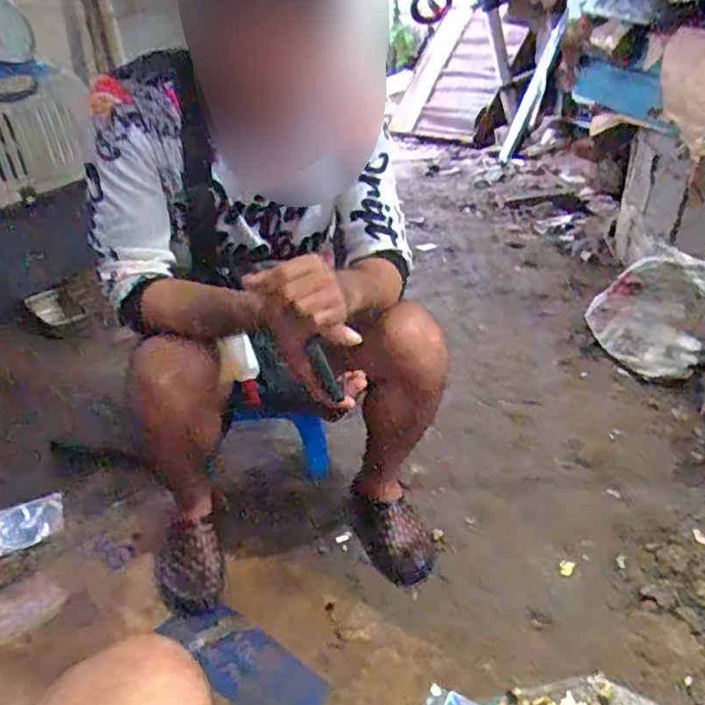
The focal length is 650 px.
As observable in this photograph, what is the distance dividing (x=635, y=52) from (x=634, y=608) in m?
1.729

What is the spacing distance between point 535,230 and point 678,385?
3.174ft

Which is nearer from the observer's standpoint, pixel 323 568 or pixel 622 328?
pixel 323 568

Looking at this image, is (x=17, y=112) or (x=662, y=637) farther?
(x=17, y=112)

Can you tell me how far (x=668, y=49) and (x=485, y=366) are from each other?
110.6cm

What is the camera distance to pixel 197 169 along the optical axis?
93.7 centimetres

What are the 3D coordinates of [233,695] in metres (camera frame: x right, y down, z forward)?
(-0.178, 0.512, 0.968)

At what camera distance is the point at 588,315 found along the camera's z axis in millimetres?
1806

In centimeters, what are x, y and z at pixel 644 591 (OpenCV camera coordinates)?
(52.5, 43.0, 115.2)

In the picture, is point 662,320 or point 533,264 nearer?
point 662,320

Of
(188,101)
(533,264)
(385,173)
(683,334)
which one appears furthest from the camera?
(533,264)

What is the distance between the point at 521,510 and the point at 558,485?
0.431ft

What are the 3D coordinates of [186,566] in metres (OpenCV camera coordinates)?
(-0.276, 0.356, 1.084)

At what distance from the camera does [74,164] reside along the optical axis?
1.565 meters

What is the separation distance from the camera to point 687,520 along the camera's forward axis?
4.299 feet

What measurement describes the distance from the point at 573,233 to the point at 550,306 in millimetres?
506

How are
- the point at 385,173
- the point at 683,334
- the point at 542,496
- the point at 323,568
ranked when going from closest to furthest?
1. the point at 385,173
2. the point at 323,568
3. the point at 542,496
4. the point at 683,334

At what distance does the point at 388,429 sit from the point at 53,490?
0.667m

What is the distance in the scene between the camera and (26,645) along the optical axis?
3.274 ft

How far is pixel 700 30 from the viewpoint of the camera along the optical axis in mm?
1739

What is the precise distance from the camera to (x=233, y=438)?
117.4 centimetres

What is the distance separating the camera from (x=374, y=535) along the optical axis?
1.183m

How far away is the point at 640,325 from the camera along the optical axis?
68.11 inches
